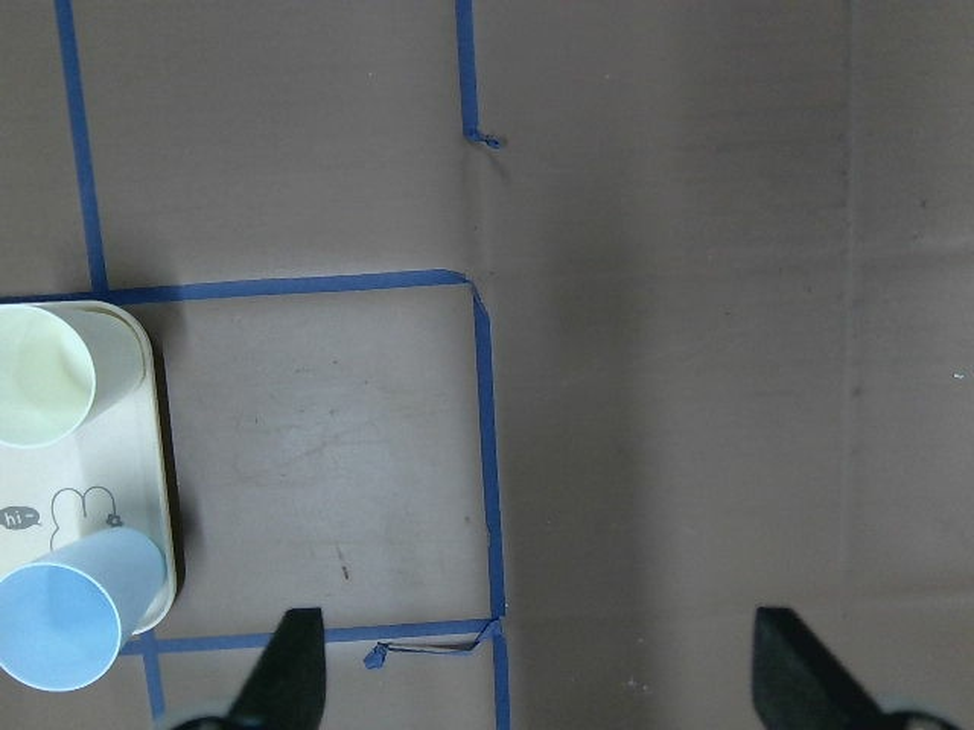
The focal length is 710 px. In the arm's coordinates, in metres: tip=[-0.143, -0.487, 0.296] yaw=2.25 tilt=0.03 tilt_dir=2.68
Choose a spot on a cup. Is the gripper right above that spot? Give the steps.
Cup: pixel (72, 604)
Going straight down, the gripper lands at: (500, 409)
Offset right in the image ≈ -0.278 m
Offset up in the image ≈ -0.116 m
Image right, in the arm's axes = (cos(yaw), sin(yaw)) = (cos(2.25), sin(2.25)) = (-0.628, 0.778)
Image up, in the arm's axes = (-sin(yaw), cos(yaw)) = (-0.778, -0.628)
Move = offset right · image right + offset up · image up = -0.278 · (-0.628, 0.778) + (-0.116) · (-0.778, -0.628) = (0.265, -0.143) m
Target = tip + move = (-0.143, -0.487) + (0.265, -0.143) = (0.122, -0.630) m
Length of the move = √(0.265² + (-0.143)²) = 0.301 m
Lined up (within 0.02 m)? 0.301 ≥ 0.02, so no
